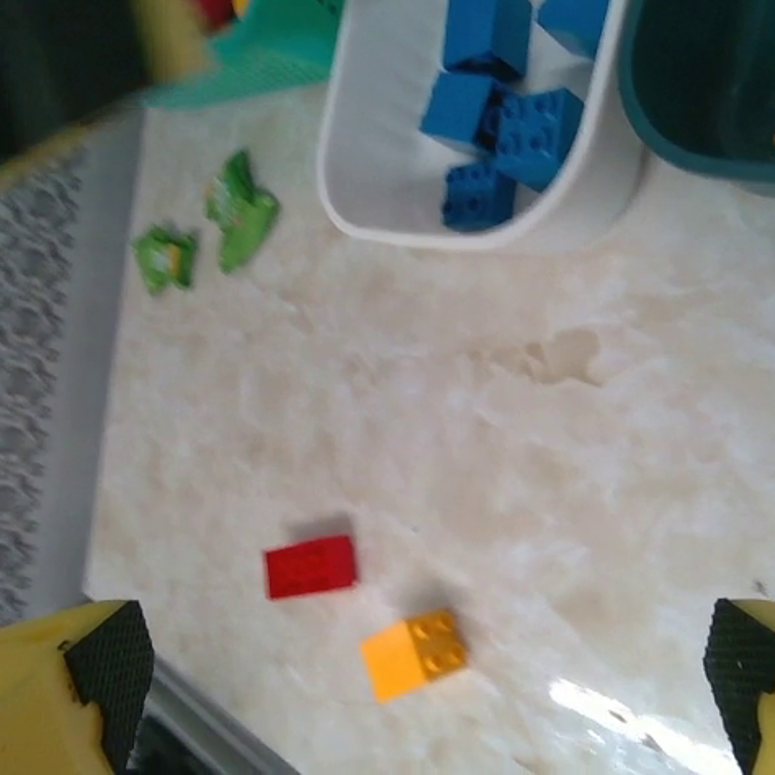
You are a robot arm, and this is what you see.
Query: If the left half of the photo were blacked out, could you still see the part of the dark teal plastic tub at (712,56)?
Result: Yes.
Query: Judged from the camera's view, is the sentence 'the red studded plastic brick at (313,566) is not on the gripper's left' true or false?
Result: False.
